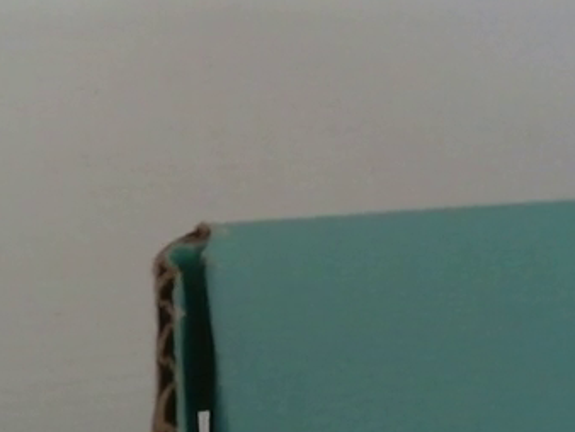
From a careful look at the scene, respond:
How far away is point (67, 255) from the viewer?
18.5 centimetres

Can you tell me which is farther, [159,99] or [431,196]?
[431,196]

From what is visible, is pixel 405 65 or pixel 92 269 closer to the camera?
pixel 92 269

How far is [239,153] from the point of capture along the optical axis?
0.216 metres

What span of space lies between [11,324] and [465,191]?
15.8cm

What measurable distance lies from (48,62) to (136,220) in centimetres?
5.7

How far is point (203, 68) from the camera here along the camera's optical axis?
8.72 inches

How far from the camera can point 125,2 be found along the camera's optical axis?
219 mm

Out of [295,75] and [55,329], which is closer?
[55,329]

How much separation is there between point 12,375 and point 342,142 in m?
0.129

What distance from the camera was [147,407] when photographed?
0.179 meters

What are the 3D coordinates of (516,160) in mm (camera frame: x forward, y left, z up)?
(255, -83, 19)

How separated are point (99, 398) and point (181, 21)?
0.125 meters

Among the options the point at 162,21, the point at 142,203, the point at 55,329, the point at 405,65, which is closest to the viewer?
the point at 55,329

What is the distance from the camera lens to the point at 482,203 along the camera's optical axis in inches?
9.56

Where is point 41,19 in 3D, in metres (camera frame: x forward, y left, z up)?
(0.207, 0.077, 0.061)

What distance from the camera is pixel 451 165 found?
244mm

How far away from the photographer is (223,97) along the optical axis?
0.221 m

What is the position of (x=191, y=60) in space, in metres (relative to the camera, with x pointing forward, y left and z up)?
(0.221, 0.032, 0.050)

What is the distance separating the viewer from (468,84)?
0.259 meters

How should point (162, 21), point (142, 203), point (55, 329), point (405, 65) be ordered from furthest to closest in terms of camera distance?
1. point (405, 65)
2. point (162, 21)
3. point (142, 203)
4. point (55, 329)

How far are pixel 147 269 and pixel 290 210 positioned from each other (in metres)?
0.051

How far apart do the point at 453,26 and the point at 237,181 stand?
0.112 m
